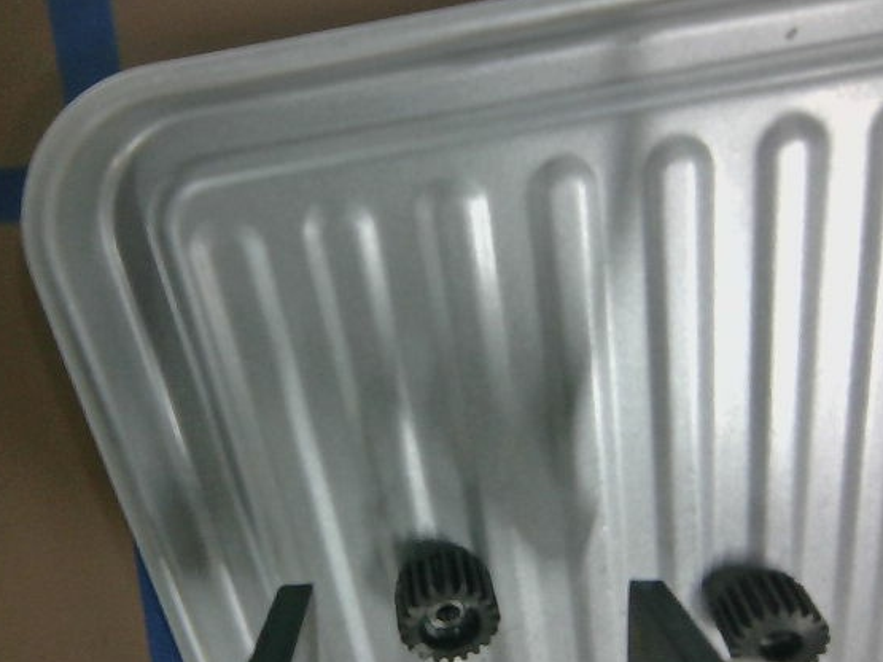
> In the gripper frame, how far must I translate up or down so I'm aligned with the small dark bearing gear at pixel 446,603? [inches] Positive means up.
0.2
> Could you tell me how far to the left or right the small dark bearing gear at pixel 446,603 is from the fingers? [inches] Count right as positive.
-0.2
